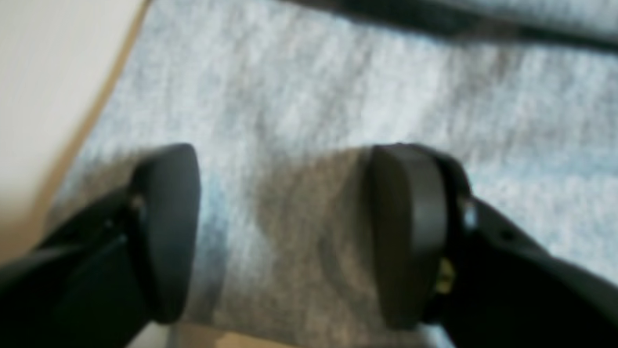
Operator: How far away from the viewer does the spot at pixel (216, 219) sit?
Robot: 11.6cm
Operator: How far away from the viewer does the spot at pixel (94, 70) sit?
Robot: 12.0cm
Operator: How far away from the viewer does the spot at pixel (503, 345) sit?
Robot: 7.4cm
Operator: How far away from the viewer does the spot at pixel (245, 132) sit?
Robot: 12.1cm
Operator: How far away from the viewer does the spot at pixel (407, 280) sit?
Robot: 8.4cm
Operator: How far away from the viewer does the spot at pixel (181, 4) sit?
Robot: 12.6cm
